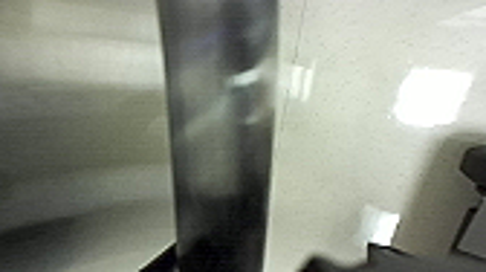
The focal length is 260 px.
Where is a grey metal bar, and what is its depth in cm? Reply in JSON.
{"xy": [218, 30], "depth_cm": 7.0}
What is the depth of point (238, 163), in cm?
8.3
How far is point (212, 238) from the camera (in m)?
0.09
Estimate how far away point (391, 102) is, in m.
0.71
